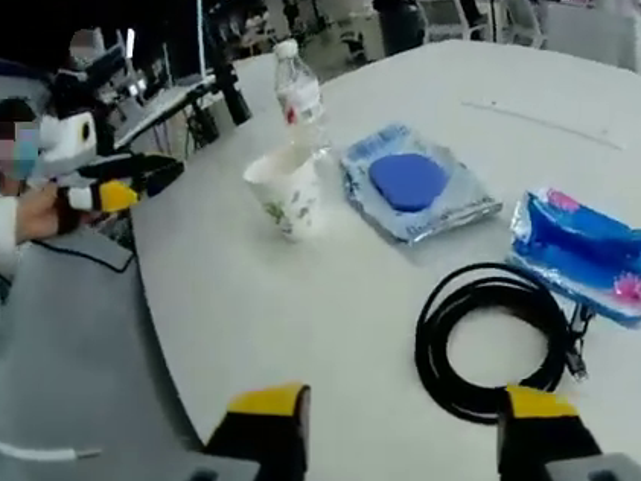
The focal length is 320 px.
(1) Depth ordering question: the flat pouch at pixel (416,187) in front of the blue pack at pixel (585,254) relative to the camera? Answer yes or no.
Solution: no
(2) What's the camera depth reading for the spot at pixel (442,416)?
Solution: 6.6 inches
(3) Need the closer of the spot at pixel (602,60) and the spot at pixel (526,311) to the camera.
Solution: the spot at pixel (526,311)
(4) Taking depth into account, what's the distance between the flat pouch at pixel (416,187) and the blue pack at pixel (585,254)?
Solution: 7.2 inches
